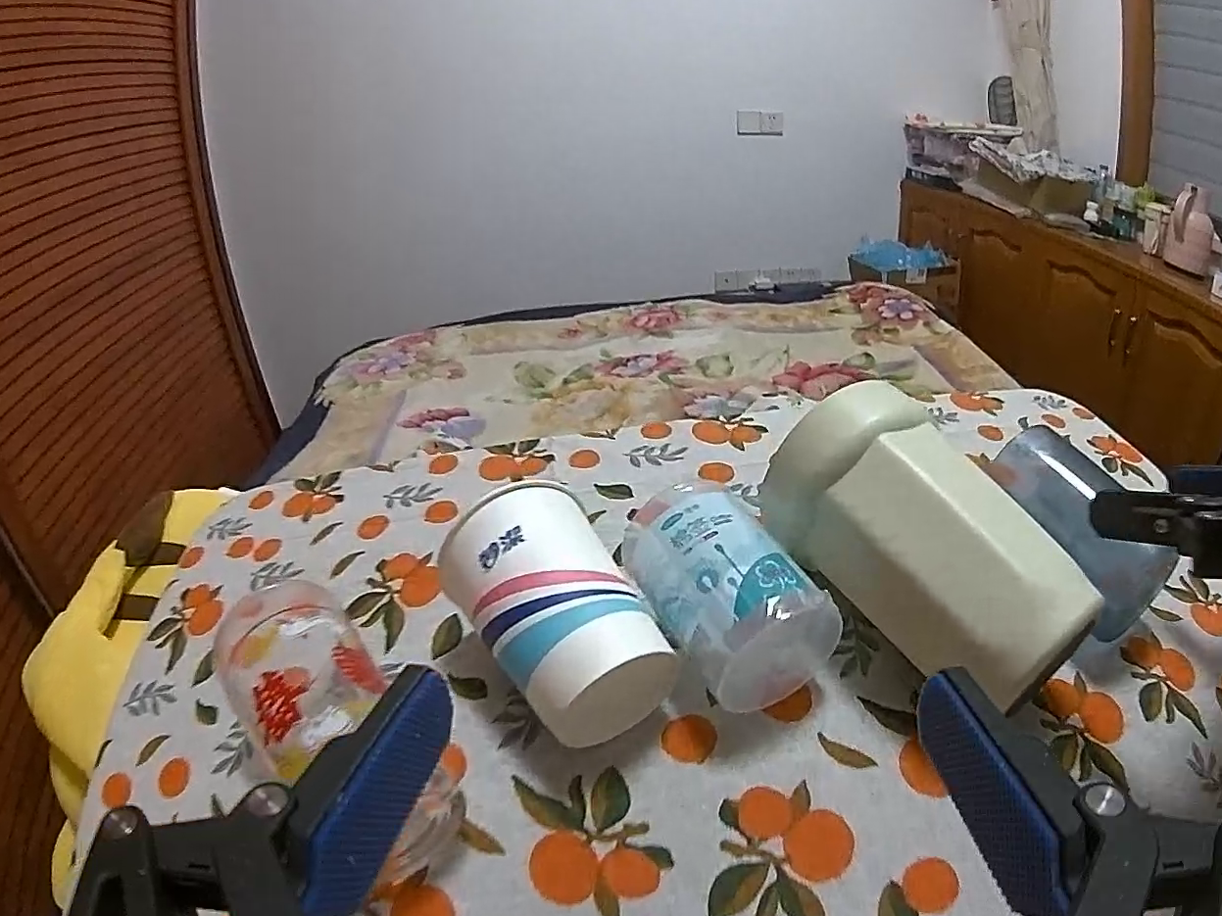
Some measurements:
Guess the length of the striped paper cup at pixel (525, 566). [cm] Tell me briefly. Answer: Judging from the image, the striped paper cup at pixel (525, 566) is about 10.3 centimetres long.
